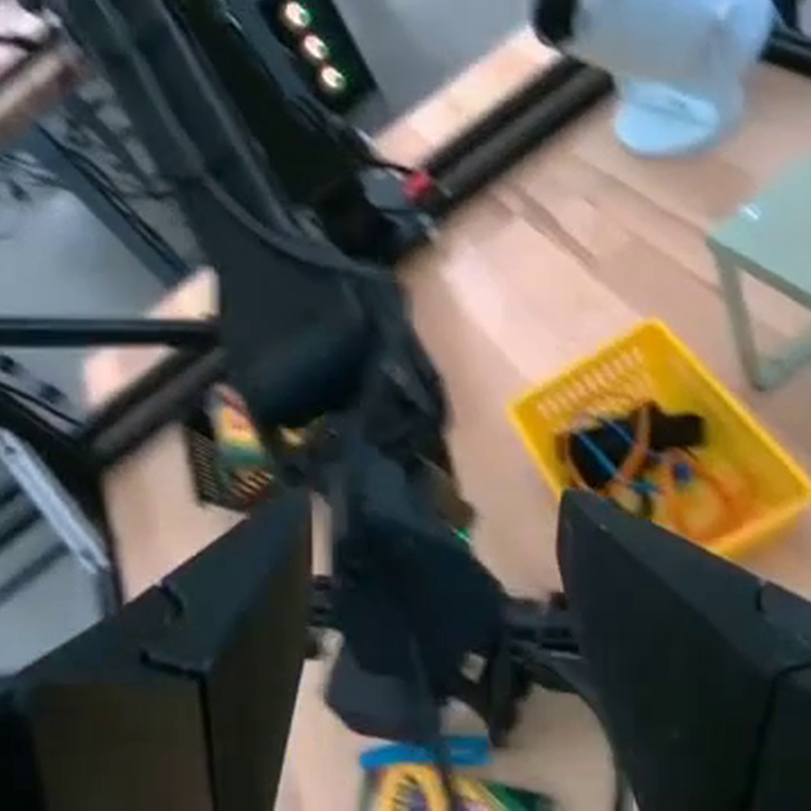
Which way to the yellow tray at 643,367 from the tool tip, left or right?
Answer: right
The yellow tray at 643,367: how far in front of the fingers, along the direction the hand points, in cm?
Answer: about 36.7 centimeters
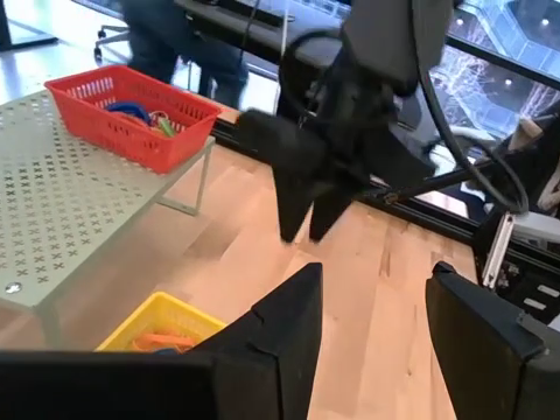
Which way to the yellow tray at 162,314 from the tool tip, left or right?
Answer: left
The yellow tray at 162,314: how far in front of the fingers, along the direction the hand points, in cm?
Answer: about 25.1 centimeters
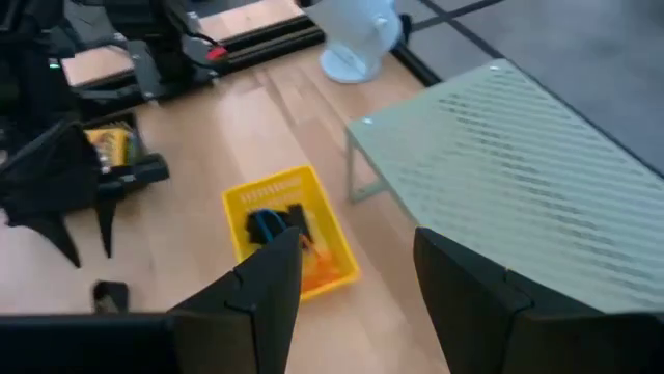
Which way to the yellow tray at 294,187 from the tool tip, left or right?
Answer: left
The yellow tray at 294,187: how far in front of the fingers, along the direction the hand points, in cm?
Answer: about 30.4 centimeters
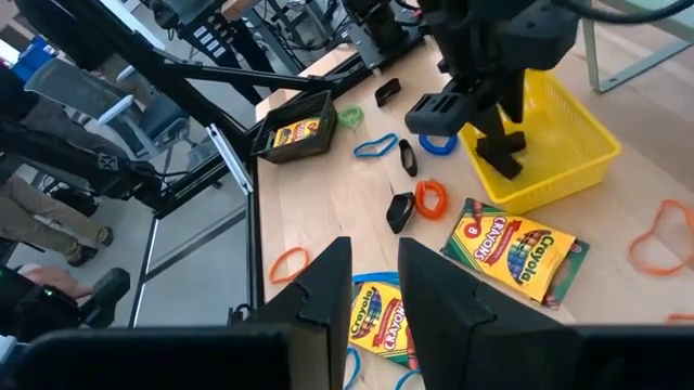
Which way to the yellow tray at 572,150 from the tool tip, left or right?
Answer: right
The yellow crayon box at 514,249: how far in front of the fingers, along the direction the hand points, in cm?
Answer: about 20.2 centimeters
